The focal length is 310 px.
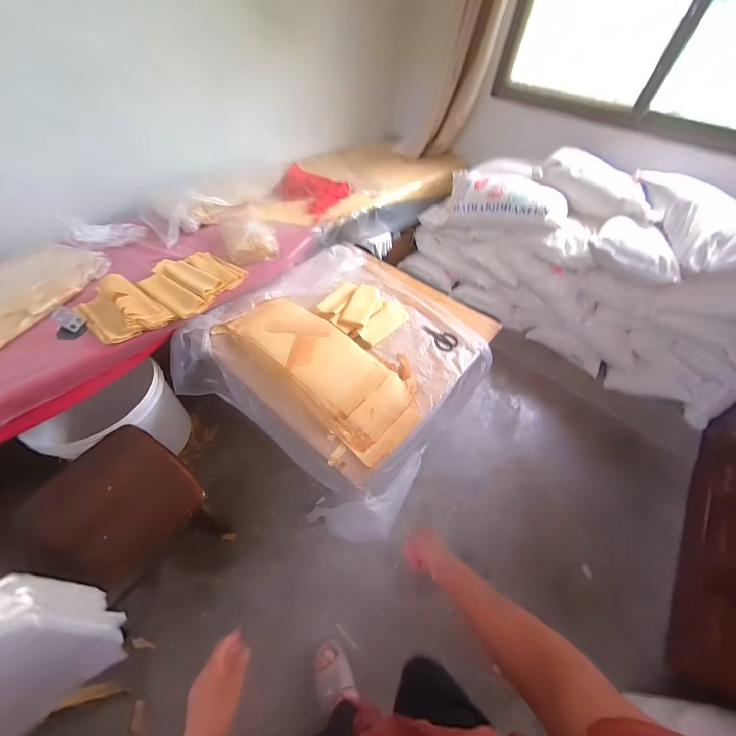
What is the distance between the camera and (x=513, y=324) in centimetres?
222.6

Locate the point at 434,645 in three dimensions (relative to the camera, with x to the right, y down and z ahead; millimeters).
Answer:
(231, 960, 1071)

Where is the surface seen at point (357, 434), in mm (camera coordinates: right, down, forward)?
(-34, 217, 1014)

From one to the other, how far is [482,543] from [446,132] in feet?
8.899

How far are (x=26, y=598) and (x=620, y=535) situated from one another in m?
2.159

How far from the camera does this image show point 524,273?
2010mm

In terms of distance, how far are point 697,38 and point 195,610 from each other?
11.259 ft

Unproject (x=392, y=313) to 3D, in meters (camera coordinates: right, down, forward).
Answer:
(0.112, -0.246, 1.397)

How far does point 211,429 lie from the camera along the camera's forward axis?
1.487 meters

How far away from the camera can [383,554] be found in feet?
4.172

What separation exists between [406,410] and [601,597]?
104.4 centimetres

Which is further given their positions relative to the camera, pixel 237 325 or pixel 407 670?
pixel 237 325

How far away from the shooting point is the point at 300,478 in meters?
1.426

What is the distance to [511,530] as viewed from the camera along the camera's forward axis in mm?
1409

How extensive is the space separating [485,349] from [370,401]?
2.010 ft

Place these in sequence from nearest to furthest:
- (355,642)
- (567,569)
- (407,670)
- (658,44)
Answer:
(407,670) → (355,642) → (567,569) → (658,44)

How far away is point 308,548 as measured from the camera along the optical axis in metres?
1.332

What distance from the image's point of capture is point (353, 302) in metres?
1.386

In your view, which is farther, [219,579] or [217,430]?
[217,430]

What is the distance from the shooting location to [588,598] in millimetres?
1195

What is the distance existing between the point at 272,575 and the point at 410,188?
7.353ft

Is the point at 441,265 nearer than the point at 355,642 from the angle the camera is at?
No

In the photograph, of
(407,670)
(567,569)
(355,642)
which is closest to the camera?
(407,670)
